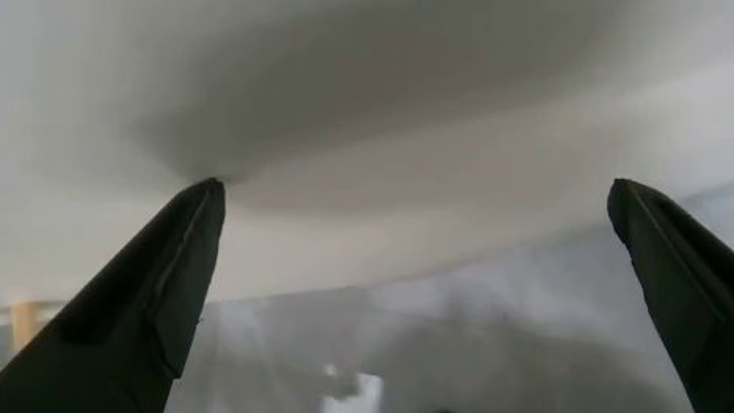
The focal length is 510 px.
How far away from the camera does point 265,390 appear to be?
2.883 ft

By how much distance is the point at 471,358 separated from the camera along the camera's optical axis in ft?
2.32

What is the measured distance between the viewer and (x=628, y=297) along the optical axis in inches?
24.37

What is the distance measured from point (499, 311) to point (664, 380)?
208mm

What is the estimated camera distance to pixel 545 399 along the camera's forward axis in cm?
65.2

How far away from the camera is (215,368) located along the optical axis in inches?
36.97

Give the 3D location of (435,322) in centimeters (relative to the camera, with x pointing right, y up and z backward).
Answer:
(9.9, -16.8, -74.0)

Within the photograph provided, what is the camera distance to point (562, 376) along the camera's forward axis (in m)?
0.64

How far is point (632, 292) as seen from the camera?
616 millimetres

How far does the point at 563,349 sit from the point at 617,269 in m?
0.12

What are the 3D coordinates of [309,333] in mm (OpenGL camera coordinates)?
(-94, -209, -848)

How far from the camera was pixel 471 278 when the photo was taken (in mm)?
722

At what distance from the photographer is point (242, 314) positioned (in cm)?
92.9

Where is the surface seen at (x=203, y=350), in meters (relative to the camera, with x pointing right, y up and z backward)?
(-0.297, -0.262, -0.937)
